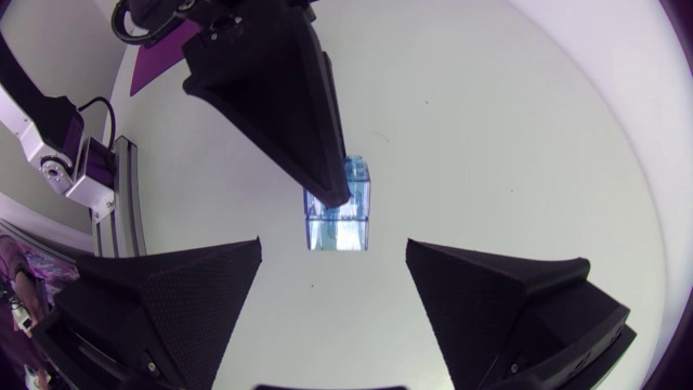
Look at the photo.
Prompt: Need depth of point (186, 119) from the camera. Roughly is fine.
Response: 29 cm

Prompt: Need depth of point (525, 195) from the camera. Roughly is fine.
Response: 22 cm

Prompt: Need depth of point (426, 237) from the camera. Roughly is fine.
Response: 22 cm

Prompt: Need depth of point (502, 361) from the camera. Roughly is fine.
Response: 4 cm

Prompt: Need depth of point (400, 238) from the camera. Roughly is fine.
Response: 22 cm

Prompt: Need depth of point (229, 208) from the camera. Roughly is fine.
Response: 24 cm

